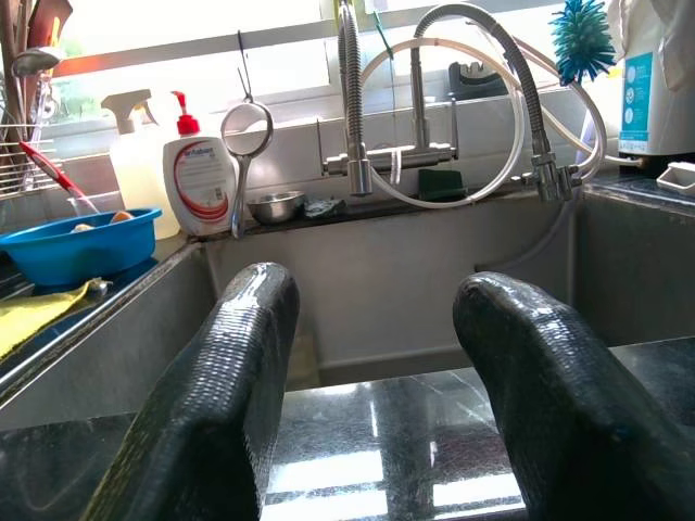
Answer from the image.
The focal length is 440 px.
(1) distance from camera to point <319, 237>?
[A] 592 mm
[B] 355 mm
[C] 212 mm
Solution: [A] 592 mm
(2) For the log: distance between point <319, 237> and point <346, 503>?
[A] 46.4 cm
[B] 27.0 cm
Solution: [A] 46.4 cm
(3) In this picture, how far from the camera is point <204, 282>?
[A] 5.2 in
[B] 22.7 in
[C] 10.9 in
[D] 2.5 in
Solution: [B] 22.7 in
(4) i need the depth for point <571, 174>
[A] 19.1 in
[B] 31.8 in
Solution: [A] 19.1 in
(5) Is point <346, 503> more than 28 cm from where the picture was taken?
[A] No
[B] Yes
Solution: [A] No
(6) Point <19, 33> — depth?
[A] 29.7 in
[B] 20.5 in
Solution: [B] 20.5 in
